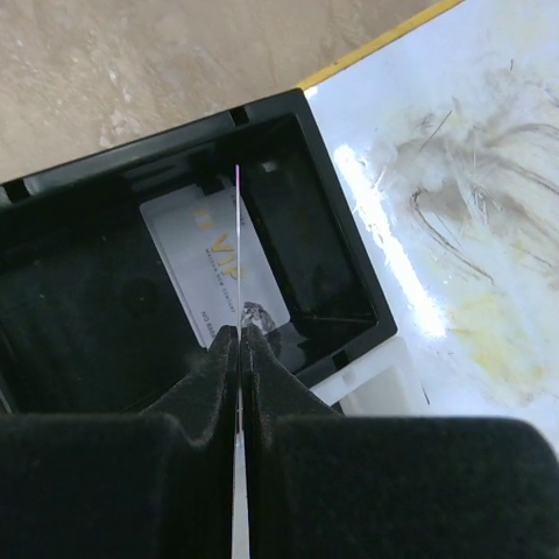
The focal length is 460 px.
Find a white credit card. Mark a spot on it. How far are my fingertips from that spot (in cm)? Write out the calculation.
Where the fingertips would meet: pixel (239, 334), depth ≈ 15.0 cm
White credit card: pixel (190, 224), depth ≈ 25.1 cm
Forward = object depth - fingertip depth = 25.1 - 15.0 = 10.1 cm
Right of the fingertips ≈ -2.8 cm
Down from the fingertips ≈ -4.9 cm
Straight-line distance = √(forward² + right² + down²) = √(10.1² + (-2.8)² + (-4.9)²) = 11.6 cm
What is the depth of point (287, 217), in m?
0.235
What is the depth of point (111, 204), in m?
0.216
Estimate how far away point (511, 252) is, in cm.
25.4
